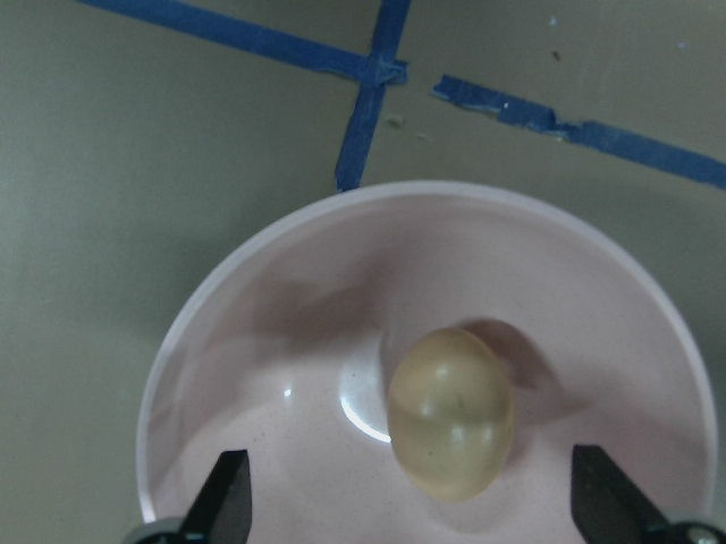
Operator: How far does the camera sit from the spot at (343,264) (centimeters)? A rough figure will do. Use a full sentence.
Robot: In camera coordinates, the spot at (343,264) has a depth of 17 centimeters.
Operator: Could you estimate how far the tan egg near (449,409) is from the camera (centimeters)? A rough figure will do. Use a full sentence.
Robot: Relative to the camera, the tan egg near (449,409) sits at a depth of 16 centimeters.
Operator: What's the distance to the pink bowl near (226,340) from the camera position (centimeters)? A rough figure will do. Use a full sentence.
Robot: The pink bowl near (226,340) appears at a camera distance of 16 centimeters.
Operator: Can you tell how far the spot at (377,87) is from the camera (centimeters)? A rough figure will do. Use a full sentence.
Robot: The spot at (377,87) lies at roughly 19 centimeters from the camera.
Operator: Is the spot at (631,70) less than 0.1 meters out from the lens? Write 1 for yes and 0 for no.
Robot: 0
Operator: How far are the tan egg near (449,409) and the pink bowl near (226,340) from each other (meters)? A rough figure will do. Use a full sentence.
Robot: As the crow flies, the tan egg near (449,409) to the pink bowl near (226,340) is 0.07 meters.
